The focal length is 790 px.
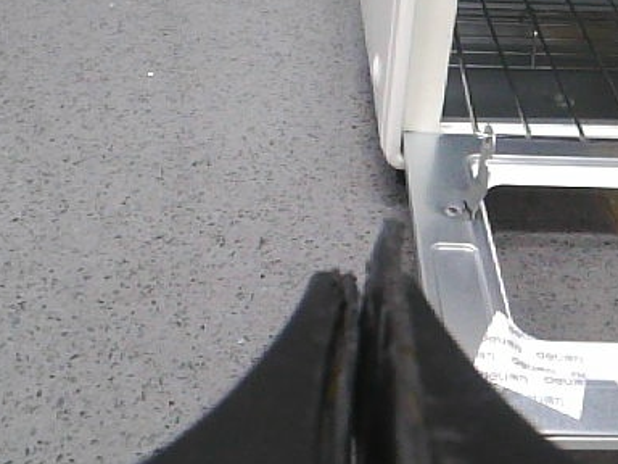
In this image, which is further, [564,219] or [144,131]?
[144,131]

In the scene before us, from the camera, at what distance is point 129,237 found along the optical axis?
374mm

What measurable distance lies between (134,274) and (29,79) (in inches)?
7.33

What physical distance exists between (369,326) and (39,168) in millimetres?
336

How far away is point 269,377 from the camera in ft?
0.291

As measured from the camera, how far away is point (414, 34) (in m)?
0.333

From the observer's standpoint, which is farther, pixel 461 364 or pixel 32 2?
pixel 32 2

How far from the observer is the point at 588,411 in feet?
0.858

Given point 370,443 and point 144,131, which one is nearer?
point 370,443

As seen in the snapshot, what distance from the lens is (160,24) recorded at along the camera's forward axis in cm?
53.7

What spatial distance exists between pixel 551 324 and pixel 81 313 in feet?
0.643

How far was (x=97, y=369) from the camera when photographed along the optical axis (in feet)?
1.043

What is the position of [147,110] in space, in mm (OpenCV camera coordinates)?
(-92, -70, 457)

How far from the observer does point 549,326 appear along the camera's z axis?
334 mm

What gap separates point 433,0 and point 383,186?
112mm

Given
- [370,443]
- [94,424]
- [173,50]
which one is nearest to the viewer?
[370,443]

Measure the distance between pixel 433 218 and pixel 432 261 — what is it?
0.026m

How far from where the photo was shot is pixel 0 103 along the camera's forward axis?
1.501ft

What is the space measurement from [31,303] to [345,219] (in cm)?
14.3

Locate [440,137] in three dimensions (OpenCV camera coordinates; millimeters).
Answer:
(62, -44, 369)

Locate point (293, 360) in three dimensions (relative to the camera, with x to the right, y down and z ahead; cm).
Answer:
(-0.2, 1.5, 9.3)

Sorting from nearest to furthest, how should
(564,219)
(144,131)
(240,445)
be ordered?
(240,445)
(564,219)
(144,131)

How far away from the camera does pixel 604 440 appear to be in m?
0.257
